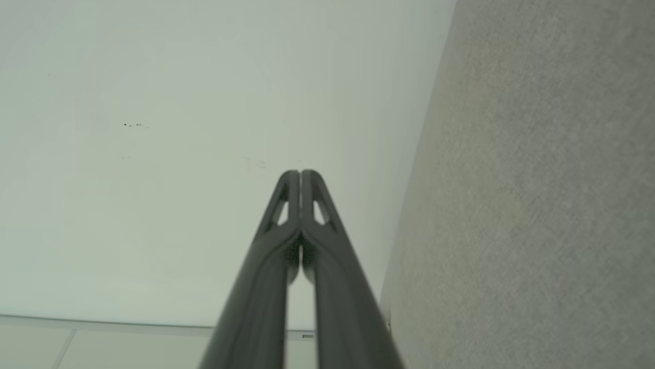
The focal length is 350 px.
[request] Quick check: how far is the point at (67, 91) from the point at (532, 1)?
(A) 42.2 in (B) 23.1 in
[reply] (B)
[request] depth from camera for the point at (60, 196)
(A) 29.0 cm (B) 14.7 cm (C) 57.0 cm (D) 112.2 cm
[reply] (C)
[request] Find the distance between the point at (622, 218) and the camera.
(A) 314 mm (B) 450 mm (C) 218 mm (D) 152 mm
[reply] (D)
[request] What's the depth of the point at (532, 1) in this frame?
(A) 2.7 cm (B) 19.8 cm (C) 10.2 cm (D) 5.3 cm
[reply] (B)
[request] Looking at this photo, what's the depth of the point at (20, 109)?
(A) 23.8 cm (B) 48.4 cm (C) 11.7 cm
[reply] (B)
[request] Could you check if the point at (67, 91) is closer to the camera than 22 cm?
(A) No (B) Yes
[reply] (A)
